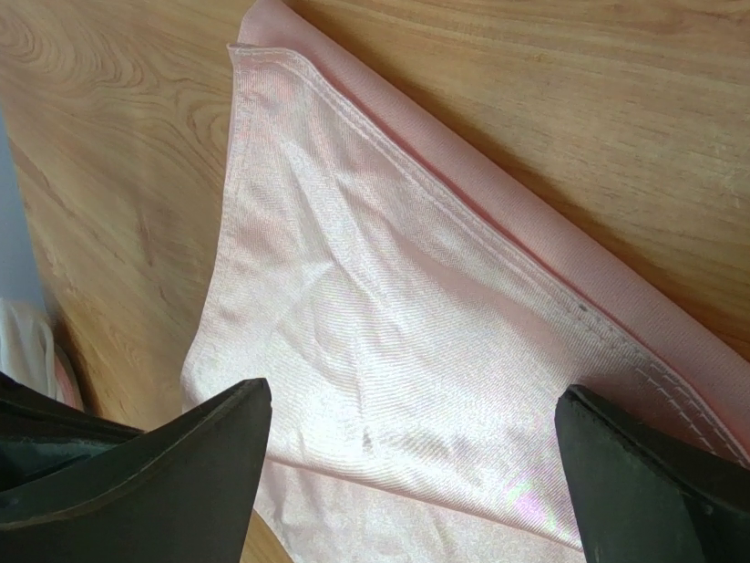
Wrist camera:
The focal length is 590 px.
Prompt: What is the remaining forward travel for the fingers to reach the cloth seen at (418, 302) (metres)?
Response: Roughly 0.039 metres ahead of the tips.

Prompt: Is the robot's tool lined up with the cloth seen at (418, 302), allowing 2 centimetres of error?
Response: Yes.

